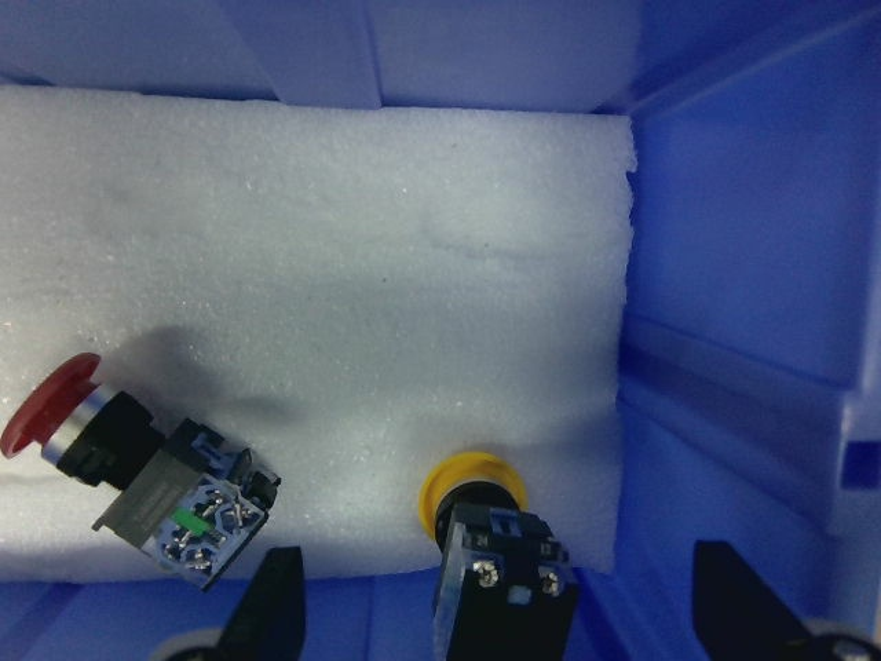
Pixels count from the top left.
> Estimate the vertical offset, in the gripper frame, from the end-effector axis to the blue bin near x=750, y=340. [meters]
The gripper should go 0.055m up.
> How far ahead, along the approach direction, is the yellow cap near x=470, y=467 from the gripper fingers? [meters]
0.065m ahead.
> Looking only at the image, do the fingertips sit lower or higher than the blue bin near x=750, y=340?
In the image, the fingertips appear lower than the blue bin near x=750, y=340.
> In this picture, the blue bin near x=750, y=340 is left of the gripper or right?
Easy: right.
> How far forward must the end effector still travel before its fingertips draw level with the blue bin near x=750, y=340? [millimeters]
Looks like 9mm.
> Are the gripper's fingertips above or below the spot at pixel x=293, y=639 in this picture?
The gripper's fingertips appear above the spot at pixel x=293, y=639 in the picture.
